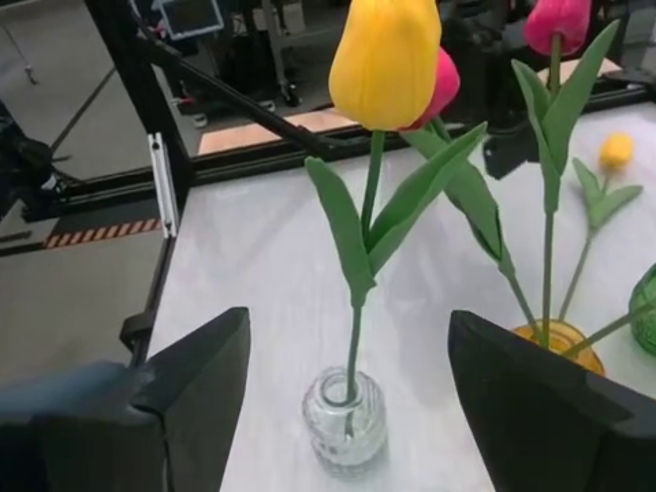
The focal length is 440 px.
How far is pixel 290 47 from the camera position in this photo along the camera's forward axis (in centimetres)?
277.4

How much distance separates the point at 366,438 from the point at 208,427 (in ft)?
0.85

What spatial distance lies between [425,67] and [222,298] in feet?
1.37

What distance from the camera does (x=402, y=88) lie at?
0.456ft

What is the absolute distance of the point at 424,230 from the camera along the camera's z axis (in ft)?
1.78

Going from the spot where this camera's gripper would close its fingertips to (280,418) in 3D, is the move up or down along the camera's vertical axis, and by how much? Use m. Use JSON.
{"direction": "down", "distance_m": 0.135}

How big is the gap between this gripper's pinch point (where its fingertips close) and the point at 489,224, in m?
0.13

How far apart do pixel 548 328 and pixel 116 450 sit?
1.034 ft

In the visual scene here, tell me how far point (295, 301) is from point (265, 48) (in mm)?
2552

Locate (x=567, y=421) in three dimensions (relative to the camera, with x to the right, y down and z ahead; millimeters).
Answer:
(35, 26, 66)

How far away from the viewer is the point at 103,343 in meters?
1.60

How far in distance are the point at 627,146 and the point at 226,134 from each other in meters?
0.62

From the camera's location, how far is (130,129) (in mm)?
2884

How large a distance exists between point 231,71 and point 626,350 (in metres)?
2.75

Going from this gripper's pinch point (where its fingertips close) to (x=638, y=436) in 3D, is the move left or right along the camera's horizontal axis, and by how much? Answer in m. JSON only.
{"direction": "right", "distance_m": 0.031}

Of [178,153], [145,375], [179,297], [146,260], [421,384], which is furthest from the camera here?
[146,260]

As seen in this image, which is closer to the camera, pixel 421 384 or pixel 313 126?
pixel 421 384

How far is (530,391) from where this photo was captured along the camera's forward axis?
0.07 meters

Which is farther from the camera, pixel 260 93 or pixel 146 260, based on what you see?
pixel 260 93

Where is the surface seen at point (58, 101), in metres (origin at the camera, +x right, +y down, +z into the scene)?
(-2.134, -1.139, 3.390)

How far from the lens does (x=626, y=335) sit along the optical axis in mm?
403

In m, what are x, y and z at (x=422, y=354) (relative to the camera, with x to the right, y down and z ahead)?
(0.089, 0.102, 0.420)

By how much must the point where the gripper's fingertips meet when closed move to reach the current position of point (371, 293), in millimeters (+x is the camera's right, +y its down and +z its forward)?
(40, 32, 374)

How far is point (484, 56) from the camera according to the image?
1.033ft

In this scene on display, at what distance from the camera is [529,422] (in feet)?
0.24

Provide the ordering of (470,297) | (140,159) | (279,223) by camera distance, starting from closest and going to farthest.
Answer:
(470,297)
(279,223)
(140,159)

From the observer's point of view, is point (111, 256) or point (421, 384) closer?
point (421, 384)
